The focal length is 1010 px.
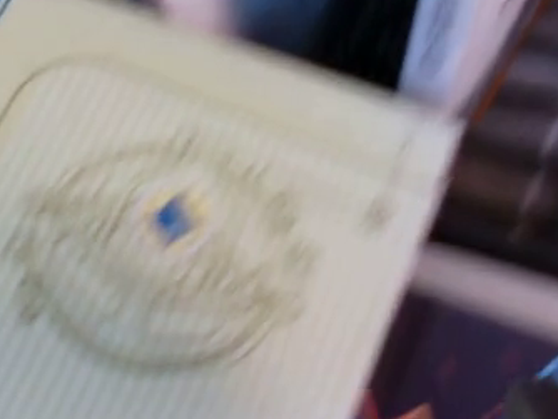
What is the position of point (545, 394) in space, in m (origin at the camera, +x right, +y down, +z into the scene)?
(0.028, 0.020, 0.114)

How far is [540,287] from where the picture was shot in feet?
0.86

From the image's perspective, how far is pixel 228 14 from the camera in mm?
329

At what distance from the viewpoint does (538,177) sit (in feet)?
1.22

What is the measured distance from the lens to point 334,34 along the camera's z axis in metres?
0.40

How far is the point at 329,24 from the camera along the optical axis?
399 mm

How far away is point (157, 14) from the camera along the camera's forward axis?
0.988ft

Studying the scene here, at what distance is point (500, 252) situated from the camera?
10.57 inches

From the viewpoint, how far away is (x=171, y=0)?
29.8cm

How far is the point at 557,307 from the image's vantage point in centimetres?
25.6
